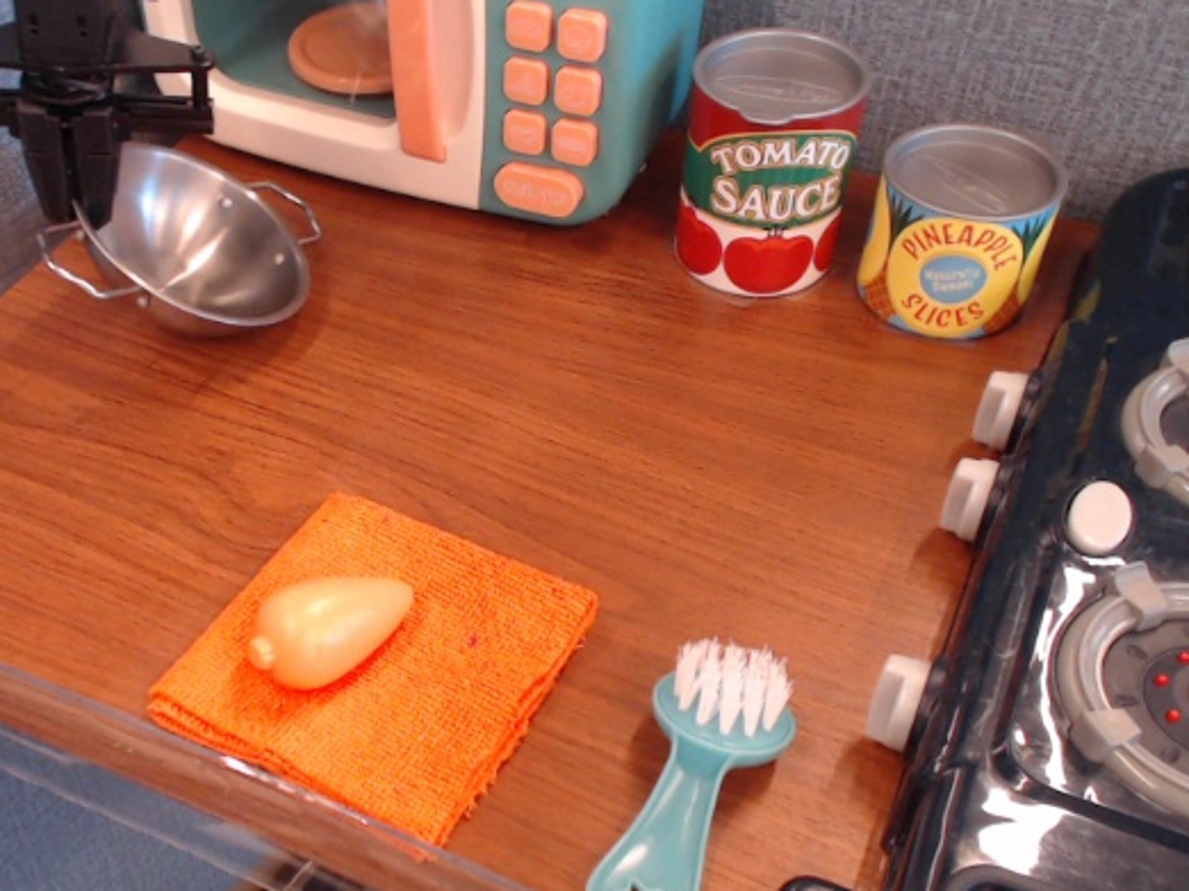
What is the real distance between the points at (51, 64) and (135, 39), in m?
0.035
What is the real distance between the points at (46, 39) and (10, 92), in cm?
3.4
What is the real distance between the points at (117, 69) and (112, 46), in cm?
1.4
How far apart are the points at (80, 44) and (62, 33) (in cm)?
0.7
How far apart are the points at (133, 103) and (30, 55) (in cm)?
3.9
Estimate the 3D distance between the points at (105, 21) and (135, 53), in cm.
1.4
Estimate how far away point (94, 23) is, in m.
0.474
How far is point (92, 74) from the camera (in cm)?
48.6
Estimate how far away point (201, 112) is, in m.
0.507
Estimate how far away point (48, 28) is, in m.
0.474
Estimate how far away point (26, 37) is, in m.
0.475
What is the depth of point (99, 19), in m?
0.475
